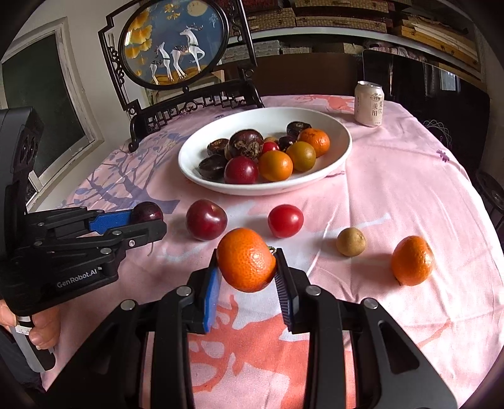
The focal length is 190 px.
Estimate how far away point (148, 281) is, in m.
0.17
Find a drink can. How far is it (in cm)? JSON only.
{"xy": [370, 95], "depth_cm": 27.6}
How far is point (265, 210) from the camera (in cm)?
20.5
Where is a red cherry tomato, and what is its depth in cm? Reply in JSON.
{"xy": [286, 219], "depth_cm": 16.4}
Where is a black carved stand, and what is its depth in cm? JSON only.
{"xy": [233, 92], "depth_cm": 46.8}
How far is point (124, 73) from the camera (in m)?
0.37
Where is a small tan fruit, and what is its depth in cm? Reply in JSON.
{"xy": [350, 242], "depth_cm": 13.8}
